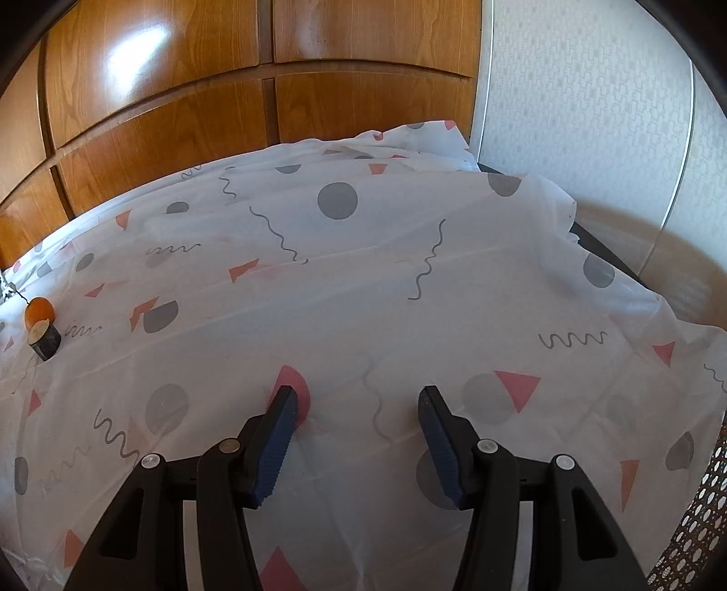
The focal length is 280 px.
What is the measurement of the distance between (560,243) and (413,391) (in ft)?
0.57

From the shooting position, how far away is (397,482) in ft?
0.32

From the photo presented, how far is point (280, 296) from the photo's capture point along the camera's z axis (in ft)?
0.55

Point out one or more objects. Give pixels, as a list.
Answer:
- mandarin [40,310]
- wall [591,114]
- cylinder [44,341]

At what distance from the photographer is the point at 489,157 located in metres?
0.44

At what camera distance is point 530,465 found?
0.07m

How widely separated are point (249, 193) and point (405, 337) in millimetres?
224

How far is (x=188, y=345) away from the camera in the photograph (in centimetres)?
14.1

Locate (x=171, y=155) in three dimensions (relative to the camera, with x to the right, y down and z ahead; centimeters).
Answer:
(-27.7, -24.0, 29.5)

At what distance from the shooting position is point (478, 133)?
43.2 centimetres

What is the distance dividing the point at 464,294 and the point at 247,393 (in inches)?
5.44

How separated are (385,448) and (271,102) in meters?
0.44

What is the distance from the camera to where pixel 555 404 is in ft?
0.38

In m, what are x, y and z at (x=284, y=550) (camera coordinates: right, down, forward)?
(-0.027, 0.087, 0.075)

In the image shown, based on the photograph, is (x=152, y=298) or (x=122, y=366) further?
(x=152, y=298)

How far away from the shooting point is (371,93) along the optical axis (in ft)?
1.11

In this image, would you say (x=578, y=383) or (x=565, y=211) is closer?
(x=578, y=383)

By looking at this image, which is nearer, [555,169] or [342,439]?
[342,439]
